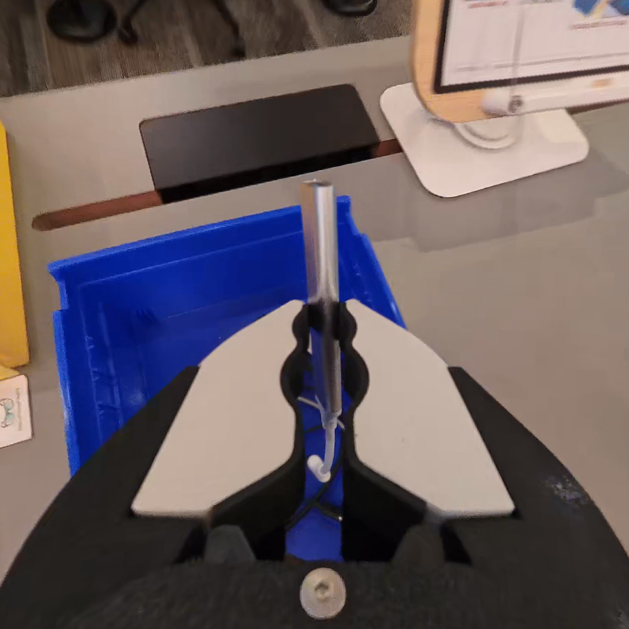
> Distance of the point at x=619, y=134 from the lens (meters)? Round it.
0.47 meters.
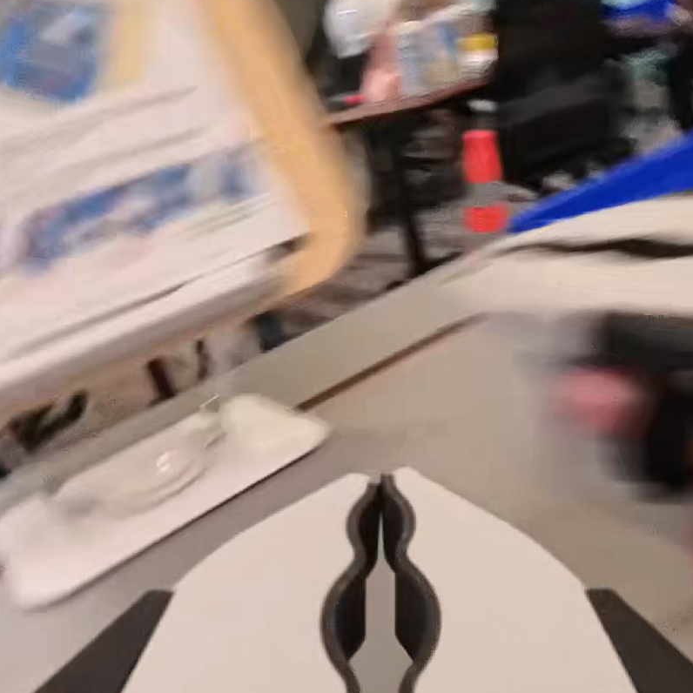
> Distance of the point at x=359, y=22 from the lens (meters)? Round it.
2.99 meters.
